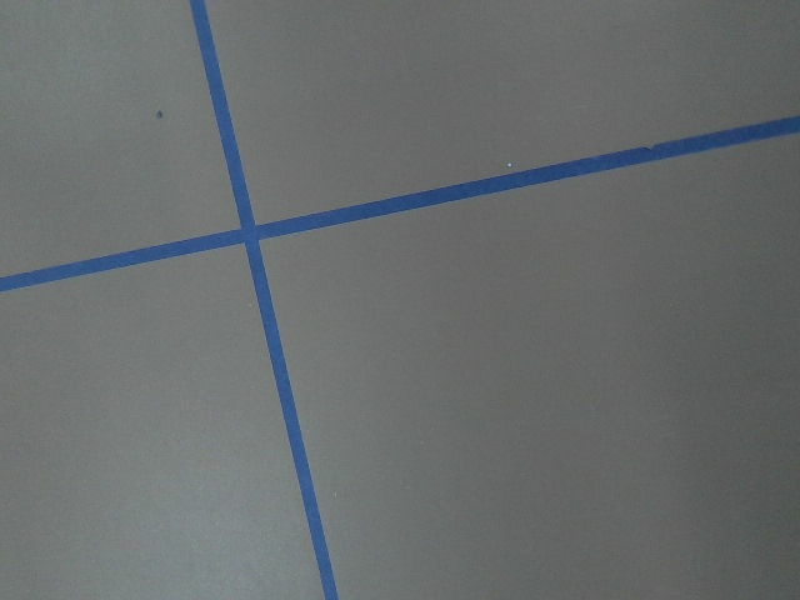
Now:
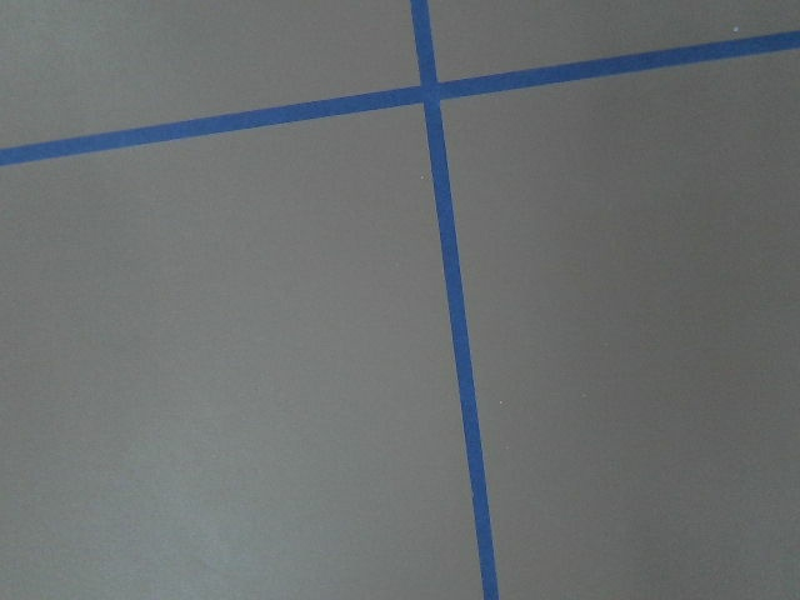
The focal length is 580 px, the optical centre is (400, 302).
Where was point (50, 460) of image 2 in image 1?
out of view
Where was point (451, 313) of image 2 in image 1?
[286, 415]
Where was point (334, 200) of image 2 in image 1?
[182, 327]
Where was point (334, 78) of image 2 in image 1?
[172, 228]
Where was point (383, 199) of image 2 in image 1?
[220, 324]
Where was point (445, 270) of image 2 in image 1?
[277, 380]
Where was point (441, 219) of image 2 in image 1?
[270, 338]
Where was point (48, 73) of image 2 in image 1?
out of view
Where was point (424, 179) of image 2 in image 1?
[252, 306]
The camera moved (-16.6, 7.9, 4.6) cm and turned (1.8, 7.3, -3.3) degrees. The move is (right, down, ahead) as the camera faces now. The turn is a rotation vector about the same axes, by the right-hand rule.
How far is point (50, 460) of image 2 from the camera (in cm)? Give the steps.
Same point in image 1: out of view, so can't triangulate
Estimated depth ≈ 35.2 cm
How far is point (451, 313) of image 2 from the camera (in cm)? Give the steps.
Same point in image 1: (286, 415)
Lens distortion: small
Without the rotation = (286, 415) rotated by (-1.8, -7.3, 3.3) degrees = (199, 429)
Disparity in x = 199 - 451 = -252 px
Pixels from centre = 199 - 400 = -201 px
Depth = (focal length · move right - pixels from centre · move ahead) / disparity = (580 · (-16.6) - (-201) · 4.6) / (-252) = (-9628 - (-924.6)) / (-252) = -8703.4 / (-252) = 34.5 cm
